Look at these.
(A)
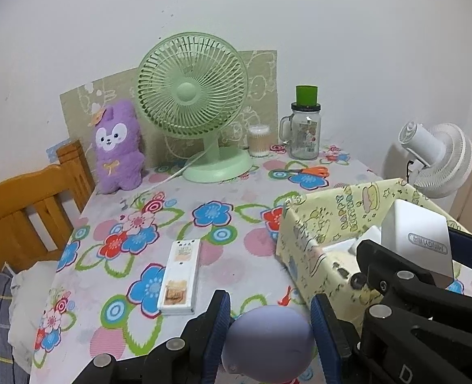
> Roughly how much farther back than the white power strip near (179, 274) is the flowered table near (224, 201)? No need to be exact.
about 18 centimetres
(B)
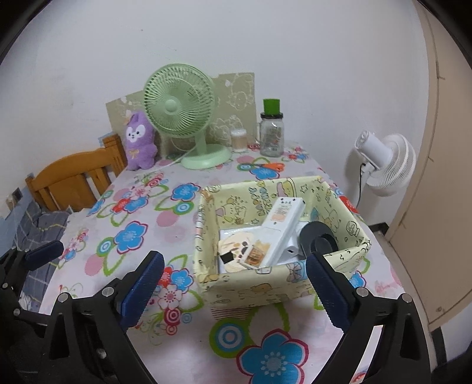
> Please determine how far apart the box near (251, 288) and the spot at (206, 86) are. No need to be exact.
about 43 centimetres
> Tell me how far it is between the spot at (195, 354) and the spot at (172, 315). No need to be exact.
about 7 centimetres
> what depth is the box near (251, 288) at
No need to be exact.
about 16 centimetres
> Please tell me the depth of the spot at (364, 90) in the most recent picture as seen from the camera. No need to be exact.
about 52 centimetres
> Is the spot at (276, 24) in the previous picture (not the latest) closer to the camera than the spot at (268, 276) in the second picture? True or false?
false
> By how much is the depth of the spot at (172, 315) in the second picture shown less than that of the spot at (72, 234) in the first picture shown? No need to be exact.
25 centimetres
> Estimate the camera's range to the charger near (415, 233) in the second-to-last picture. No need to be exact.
about 10 centimetres
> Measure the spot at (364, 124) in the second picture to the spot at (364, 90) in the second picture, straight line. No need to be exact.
about 16 centimetres
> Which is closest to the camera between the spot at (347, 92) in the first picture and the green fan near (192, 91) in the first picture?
the green fan near (192, 91) in the first picture
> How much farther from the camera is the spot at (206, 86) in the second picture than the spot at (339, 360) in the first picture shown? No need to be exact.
32 centimetres
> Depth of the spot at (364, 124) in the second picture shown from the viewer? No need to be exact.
about 62 centimetres
